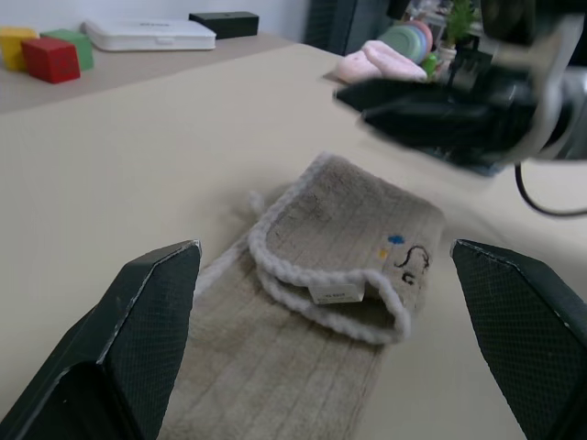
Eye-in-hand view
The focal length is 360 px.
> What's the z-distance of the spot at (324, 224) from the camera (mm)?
It's about 260 millimetres away.
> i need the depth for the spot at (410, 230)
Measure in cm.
Around 27 centimetres.
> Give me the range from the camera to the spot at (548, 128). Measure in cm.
Roughly 20 centimetres from the viewpoint.
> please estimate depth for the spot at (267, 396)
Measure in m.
Roughly 0.17 metres from the viewpoint.
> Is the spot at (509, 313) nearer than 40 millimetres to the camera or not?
No.
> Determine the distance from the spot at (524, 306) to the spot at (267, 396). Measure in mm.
Around 128 millimetres, point to point.
